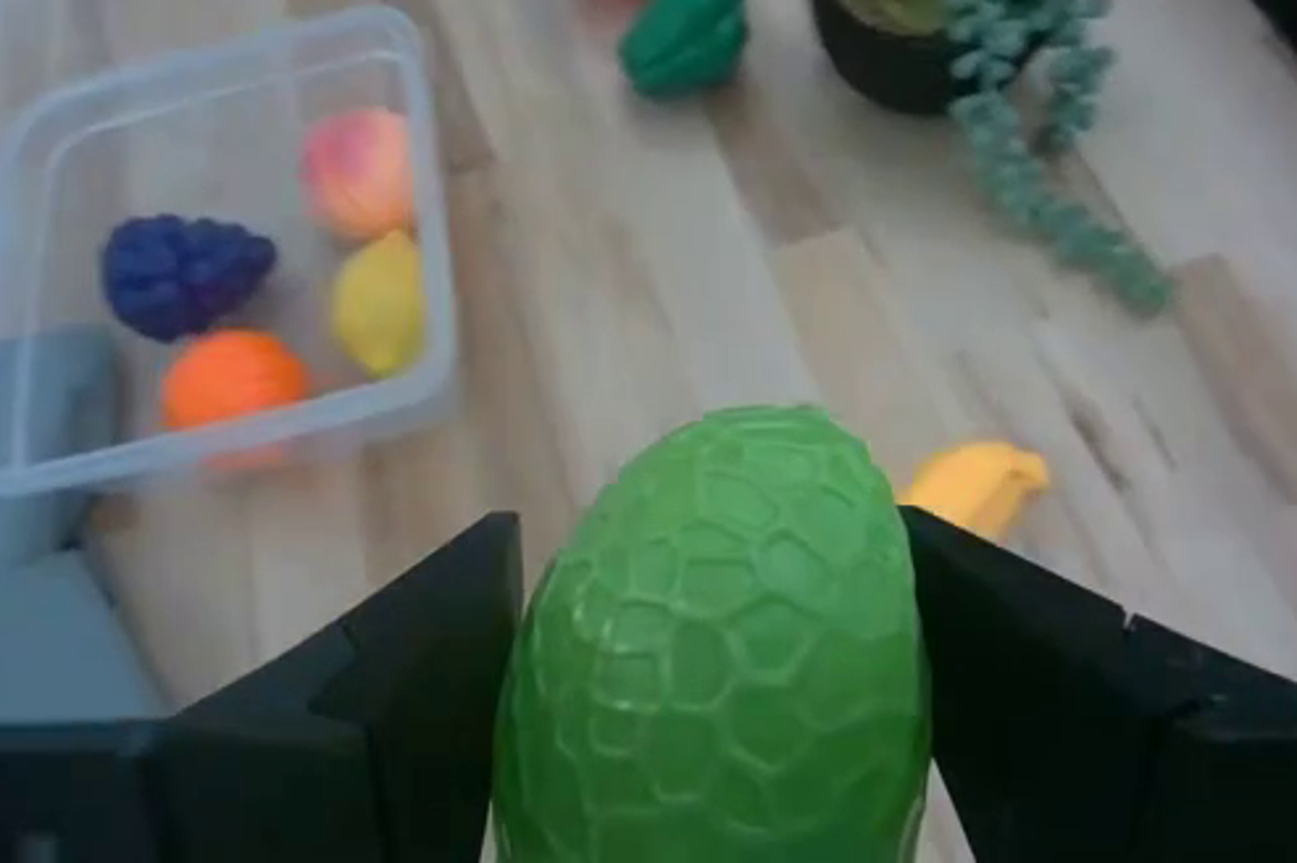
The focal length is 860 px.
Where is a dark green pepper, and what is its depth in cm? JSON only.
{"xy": [685, 38], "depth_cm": 33.7}
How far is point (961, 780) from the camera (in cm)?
8.6
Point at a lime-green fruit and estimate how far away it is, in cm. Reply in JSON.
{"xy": [714, 722], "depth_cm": 7.1}
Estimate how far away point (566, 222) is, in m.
0.354
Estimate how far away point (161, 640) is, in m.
0.308
